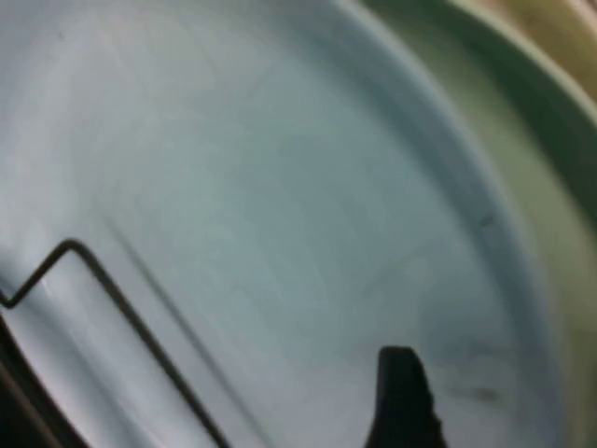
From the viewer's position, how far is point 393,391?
0.095 metres

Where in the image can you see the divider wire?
(122, 309)
